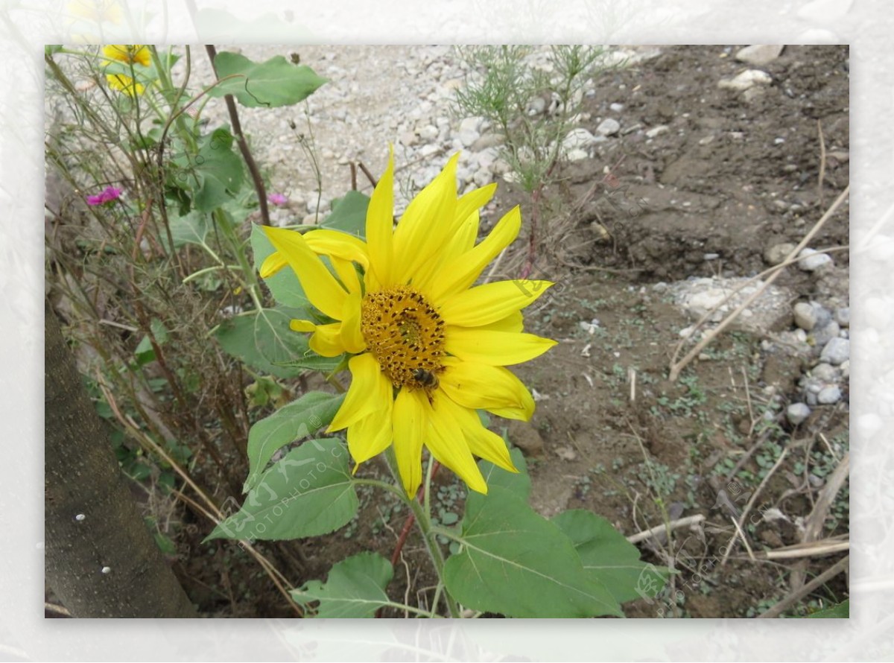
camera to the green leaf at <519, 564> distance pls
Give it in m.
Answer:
0.51
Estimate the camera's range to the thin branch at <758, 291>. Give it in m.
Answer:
0.74
